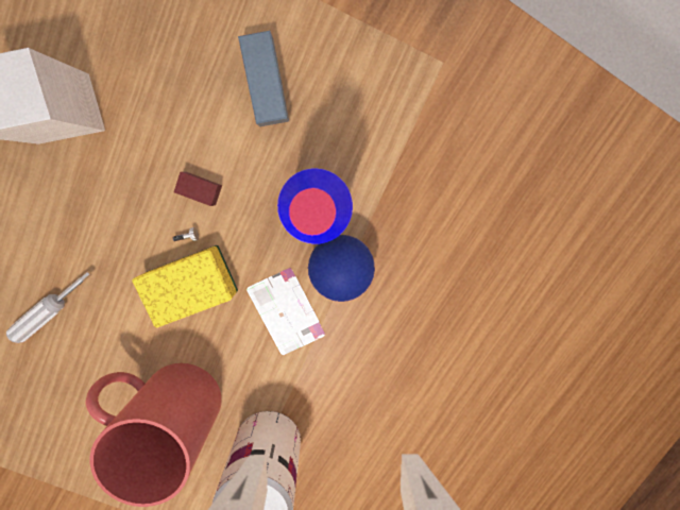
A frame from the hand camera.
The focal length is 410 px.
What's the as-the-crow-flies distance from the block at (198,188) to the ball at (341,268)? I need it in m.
The distance is about 0.165 metres.
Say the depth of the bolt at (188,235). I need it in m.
I'd say 0.422 metres.
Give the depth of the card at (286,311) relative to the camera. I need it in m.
Estimated at 0.449 metres.
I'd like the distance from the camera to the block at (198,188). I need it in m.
It's about 0.405 metres away.
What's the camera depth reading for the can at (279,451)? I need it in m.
It's roughly 0.409 metres from the lens.
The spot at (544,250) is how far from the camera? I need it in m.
Estimated at 0.445 metres.
